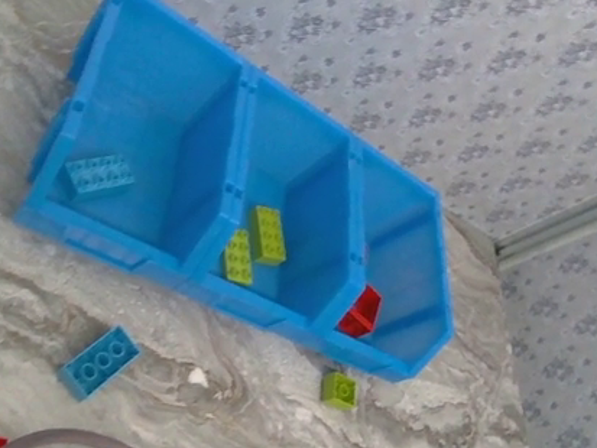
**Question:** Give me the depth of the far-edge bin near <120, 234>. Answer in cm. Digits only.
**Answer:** 47.7

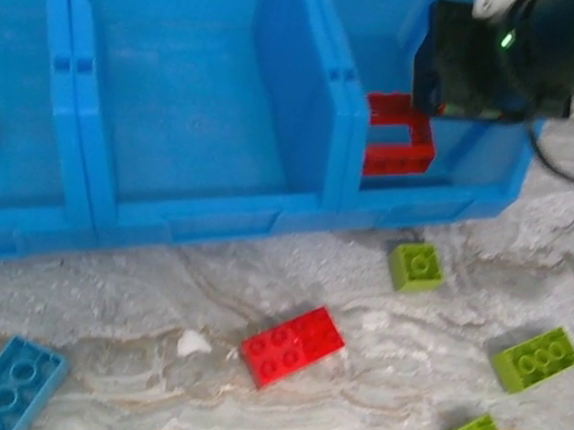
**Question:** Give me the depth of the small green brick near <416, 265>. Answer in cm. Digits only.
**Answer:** 39.1

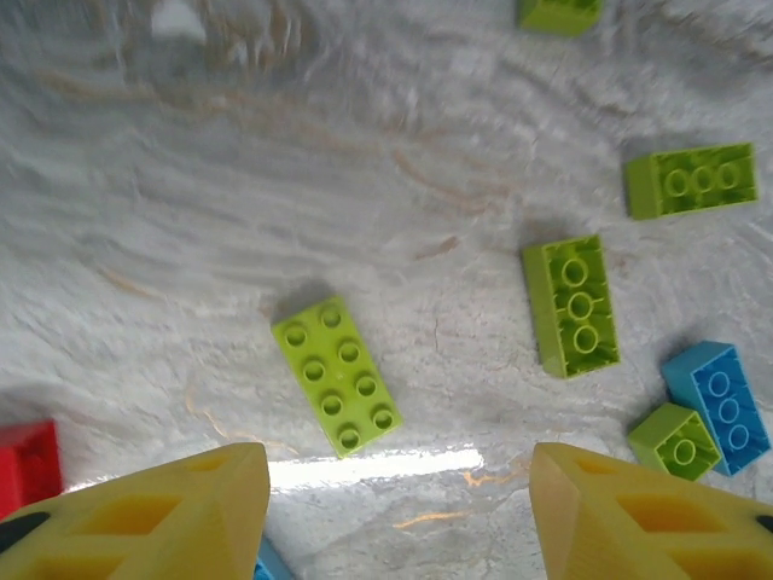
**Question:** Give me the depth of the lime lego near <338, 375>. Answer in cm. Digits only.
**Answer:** 19.7

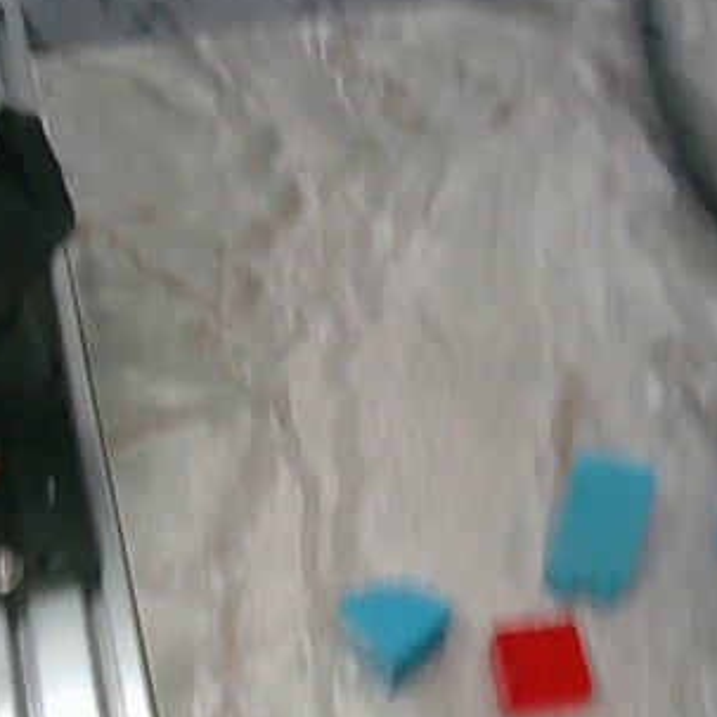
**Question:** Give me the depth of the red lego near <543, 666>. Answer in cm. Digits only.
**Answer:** 34.5

